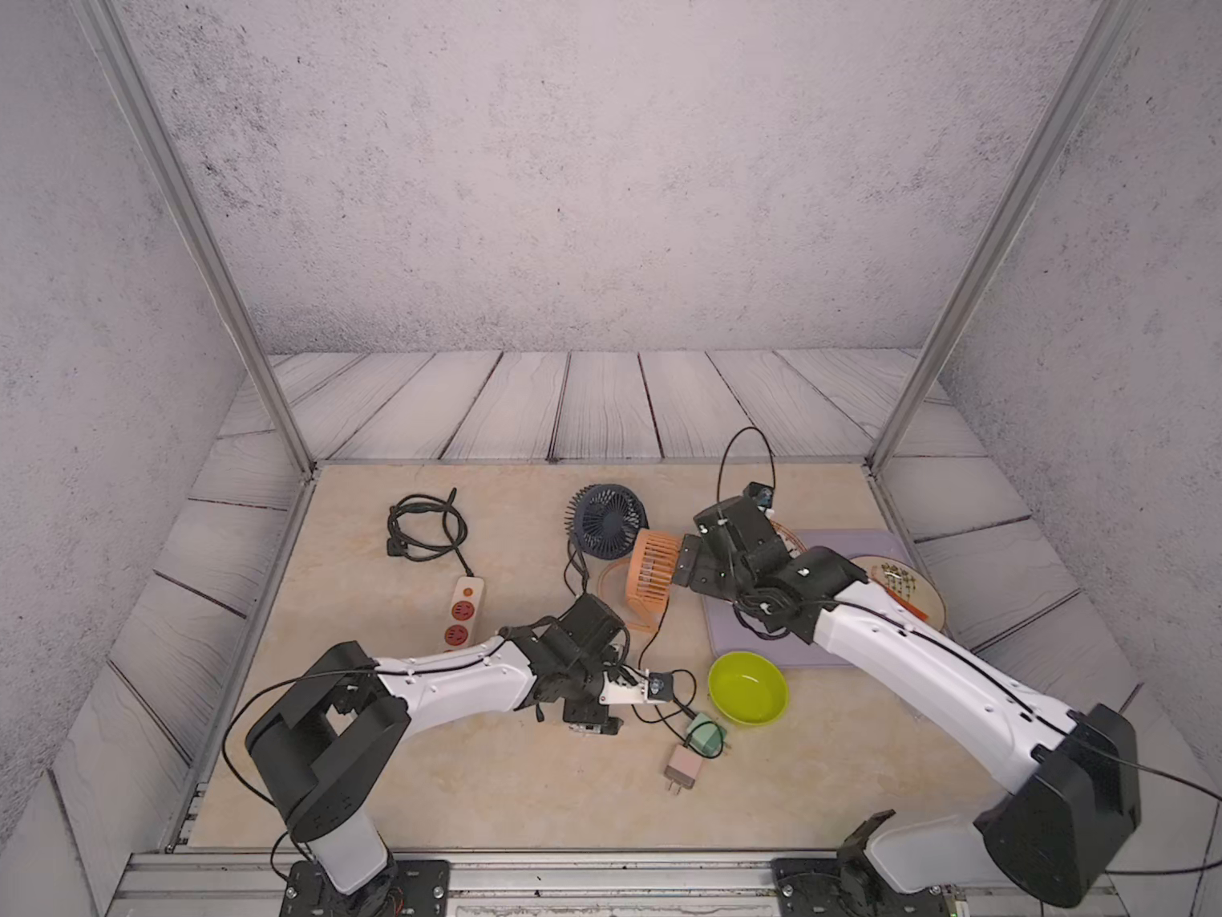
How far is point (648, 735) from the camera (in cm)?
88.3
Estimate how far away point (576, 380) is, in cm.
112.5
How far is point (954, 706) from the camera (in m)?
0.459
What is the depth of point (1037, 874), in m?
0.433
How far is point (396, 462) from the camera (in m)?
1.257
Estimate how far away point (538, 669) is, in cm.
62.3
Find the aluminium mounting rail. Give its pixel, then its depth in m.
(701, 894), 0.758 m
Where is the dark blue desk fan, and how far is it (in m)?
(604, 521), 1.019 m
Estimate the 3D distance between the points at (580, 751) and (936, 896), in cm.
46.7
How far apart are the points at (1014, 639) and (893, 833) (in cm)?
47.3
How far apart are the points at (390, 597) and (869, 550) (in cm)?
84.5
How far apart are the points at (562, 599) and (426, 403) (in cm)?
46.2
